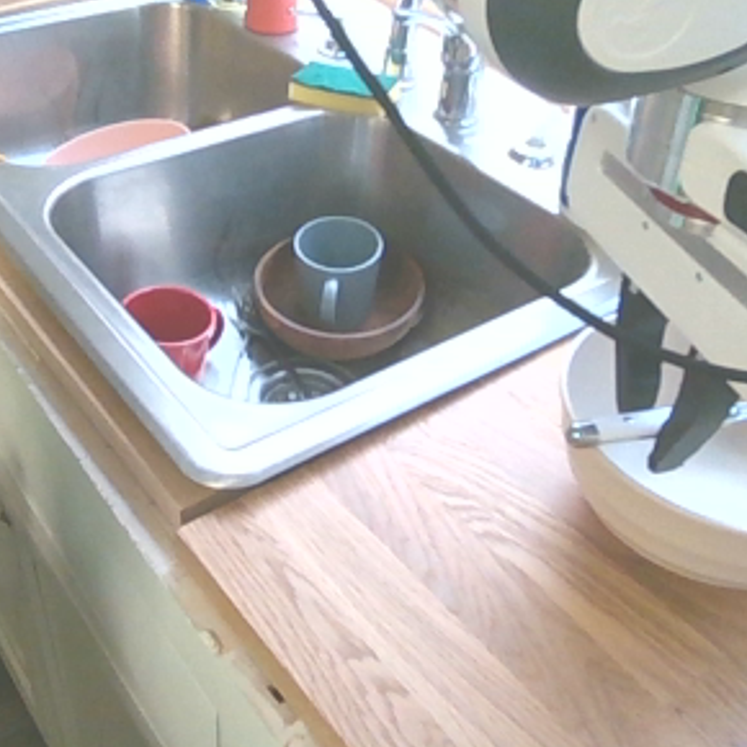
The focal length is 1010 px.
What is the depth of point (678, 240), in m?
0.462
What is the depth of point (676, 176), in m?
0.418
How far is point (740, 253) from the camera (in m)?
0.425
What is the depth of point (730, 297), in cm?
43.2
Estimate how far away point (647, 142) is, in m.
0.428
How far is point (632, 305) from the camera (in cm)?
52.4
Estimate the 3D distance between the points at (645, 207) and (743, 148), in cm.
9.9
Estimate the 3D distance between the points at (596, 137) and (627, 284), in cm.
7.8
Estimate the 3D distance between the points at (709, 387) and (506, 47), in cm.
21.5
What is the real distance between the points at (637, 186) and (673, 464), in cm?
14.4
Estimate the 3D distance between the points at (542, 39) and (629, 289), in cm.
22.3
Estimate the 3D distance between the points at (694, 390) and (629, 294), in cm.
6.4
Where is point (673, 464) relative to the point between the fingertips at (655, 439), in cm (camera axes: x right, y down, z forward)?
-0.3, 0.9, -3.1
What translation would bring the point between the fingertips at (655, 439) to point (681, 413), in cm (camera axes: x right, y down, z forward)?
-0.7, -2.0, -4.9
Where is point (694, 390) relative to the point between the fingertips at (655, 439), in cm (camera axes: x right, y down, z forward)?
-0.7, -3.2, -6.3
